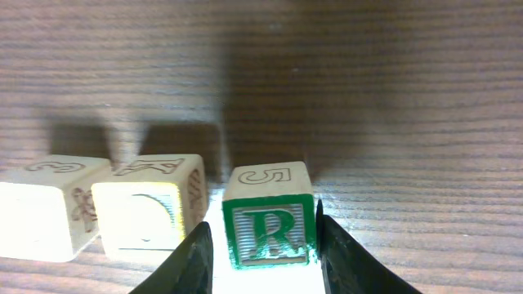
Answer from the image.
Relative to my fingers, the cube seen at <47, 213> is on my left.
